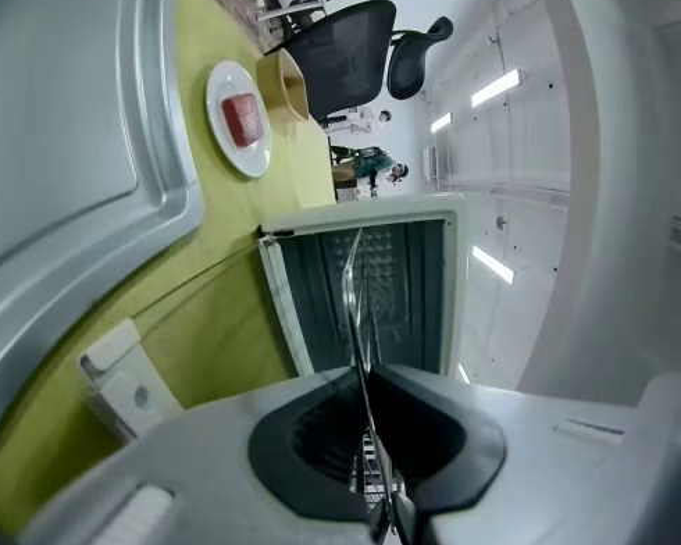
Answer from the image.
The estimated depth of the spot at column 445, row 295 from the camera is 264 millimetres.
The spot at column 249, row 338 lies at roughly 230 millimetres from the camera.
The vector from the spot at column 225, row 383 to the spot at column 445, row 295 has a length of 277 millimetres.
